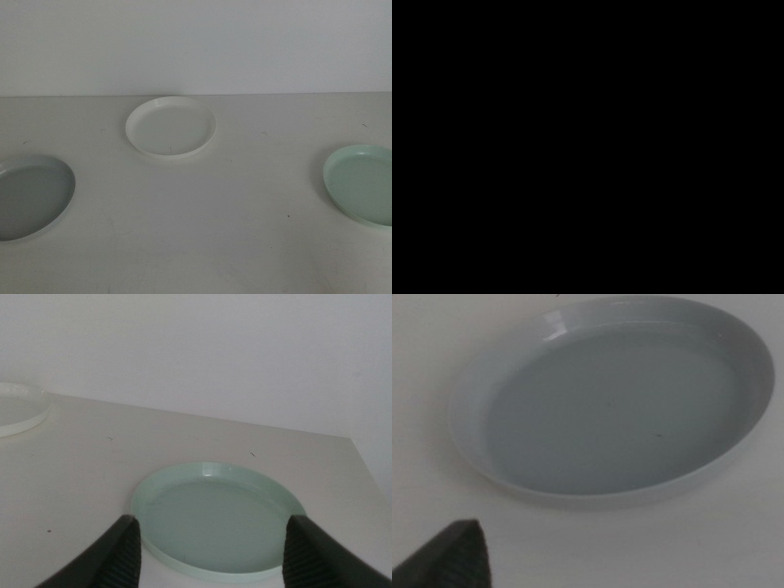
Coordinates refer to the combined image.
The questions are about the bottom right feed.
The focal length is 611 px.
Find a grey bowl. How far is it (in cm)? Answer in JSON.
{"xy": [614, 398], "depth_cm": 37.9}
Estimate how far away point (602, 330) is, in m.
0.439
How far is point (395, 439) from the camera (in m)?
0.373
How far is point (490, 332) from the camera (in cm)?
45.9
